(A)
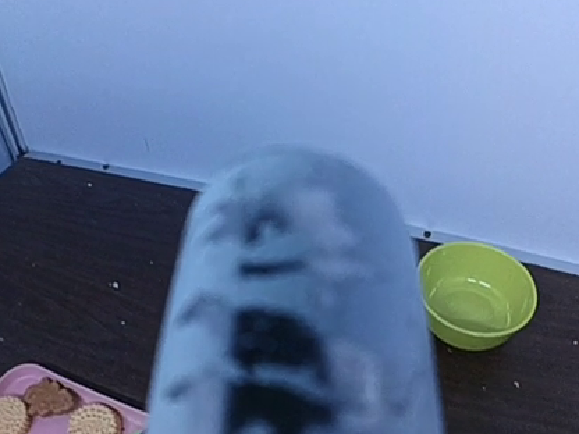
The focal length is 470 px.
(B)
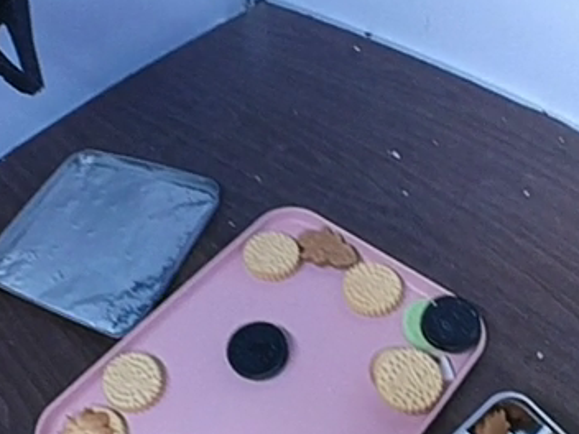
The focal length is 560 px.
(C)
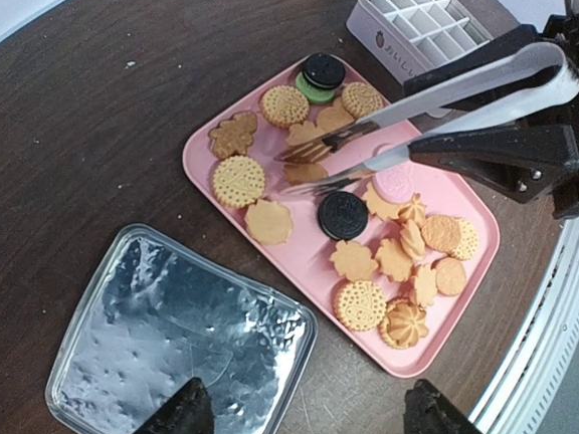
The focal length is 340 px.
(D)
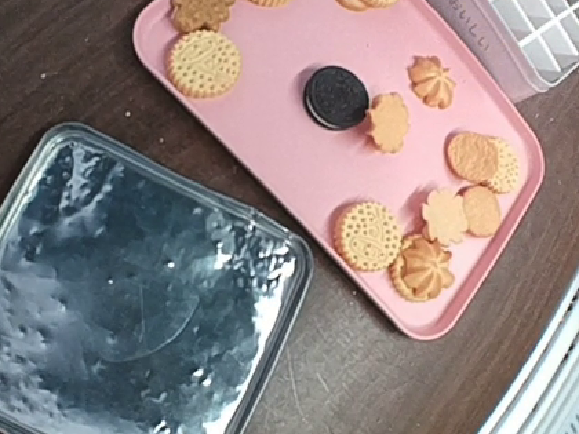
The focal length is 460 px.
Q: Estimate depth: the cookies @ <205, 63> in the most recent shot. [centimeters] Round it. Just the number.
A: 28
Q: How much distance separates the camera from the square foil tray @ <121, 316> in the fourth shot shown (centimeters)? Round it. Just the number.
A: 25
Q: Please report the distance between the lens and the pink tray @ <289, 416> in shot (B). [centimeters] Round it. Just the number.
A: 38
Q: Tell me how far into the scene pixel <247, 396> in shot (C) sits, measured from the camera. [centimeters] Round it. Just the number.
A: 25
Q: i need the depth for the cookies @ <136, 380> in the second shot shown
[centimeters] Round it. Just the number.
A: 39
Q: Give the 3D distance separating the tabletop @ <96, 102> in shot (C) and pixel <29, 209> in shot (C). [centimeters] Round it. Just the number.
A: 12
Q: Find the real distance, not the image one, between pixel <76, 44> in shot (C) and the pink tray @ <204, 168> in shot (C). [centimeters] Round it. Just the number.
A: 23
